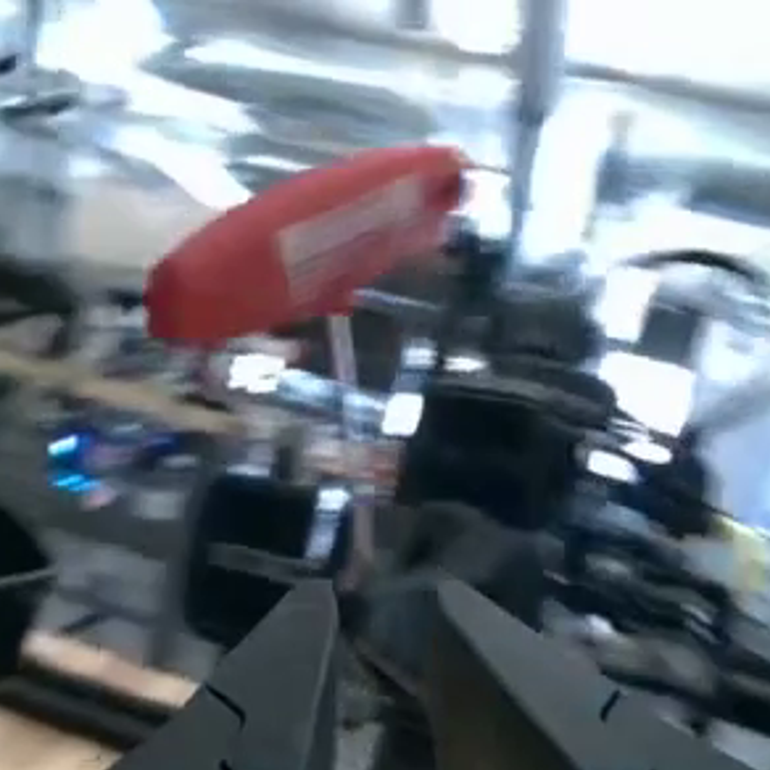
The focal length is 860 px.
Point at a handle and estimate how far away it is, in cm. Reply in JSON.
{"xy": [307, 241], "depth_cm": 15.9}
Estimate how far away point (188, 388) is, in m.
2.139
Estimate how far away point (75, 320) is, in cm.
218.5
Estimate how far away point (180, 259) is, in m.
0.149
